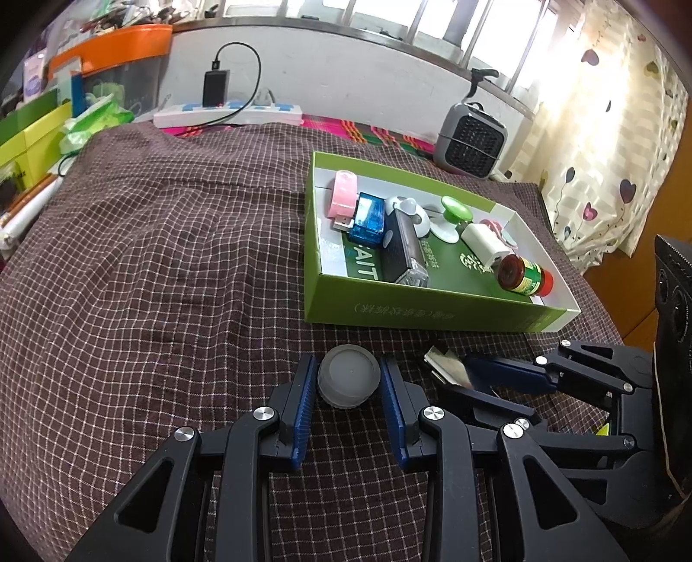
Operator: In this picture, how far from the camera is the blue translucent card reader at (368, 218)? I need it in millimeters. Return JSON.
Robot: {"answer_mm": 182}
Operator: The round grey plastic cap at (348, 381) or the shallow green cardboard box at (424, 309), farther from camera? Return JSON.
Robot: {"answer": "shallow green cardboard box"}
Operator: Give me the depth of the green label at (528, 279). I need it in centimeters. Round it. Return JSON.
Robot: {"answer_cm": 19}
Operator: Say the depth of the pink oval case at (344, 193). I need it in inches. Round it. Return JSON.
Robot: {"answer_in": 7}
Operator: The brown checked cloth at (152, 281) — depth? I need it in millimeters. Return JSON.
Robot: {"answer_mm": 125}
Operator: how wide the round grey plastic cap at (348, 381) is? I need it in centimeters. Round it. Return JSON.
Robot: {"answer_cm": 3}
